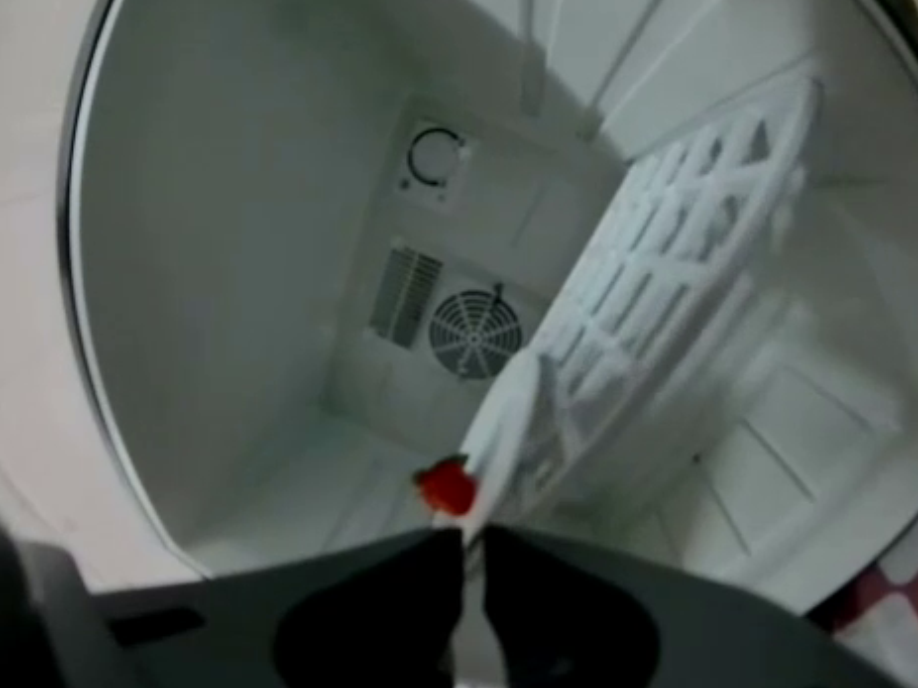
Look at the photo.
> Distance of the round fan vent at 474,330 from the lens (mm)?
approximately 249 mm
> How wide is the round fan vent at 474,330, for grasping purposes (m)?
approximately 0.079 m
